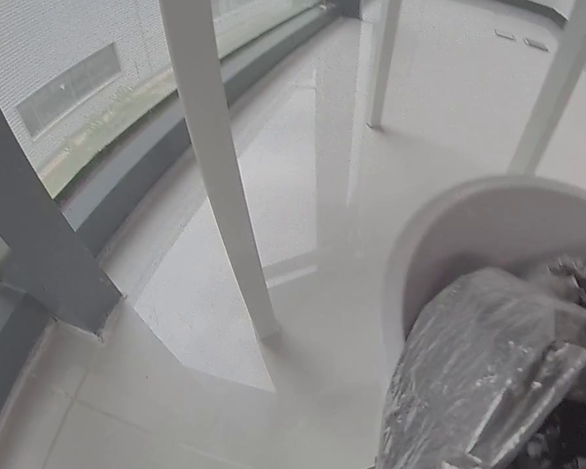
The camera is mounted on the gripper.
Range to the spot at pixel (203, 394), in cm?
35.2 cm

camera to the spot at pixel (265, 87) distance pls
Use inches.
31.0 in

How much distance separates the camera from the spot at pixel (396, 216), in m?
0.500 m

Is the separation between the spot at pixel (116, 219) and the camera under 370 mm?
No

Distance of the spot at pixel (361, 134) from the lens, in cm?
64.9 cm

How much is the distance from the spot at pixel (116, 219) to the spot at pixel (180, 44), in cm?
40.7 cm

